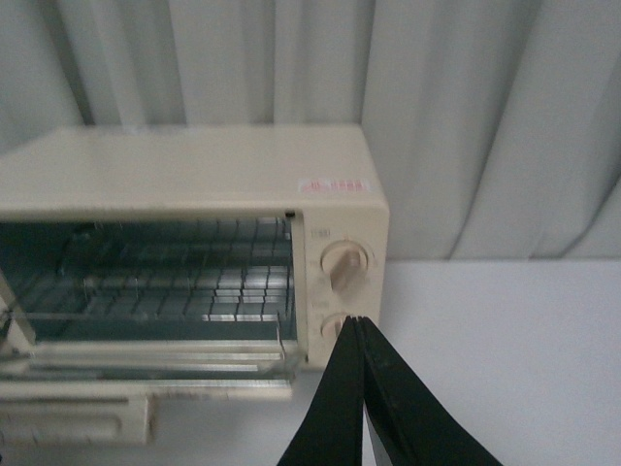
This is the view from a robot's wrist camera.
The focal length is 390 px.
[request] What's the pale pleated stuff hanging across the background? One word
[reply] Curtain
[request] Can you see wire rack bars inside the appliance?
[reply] Yes, there are wire rack bars visible inside it.
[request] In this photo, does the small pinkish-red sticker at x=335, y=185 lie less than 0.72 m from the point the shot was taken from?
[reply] yes
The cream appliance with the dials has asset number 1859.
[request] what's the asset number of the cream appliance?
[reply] The cream appliance's asset number is 1859.
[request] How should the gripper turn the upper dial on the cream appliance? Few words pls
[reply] Grip its raised ridge, twist gently
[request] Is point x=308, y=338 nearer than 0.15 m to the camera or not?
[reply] no
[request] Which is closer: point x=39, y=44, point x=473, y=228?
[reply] point x=39, y=44
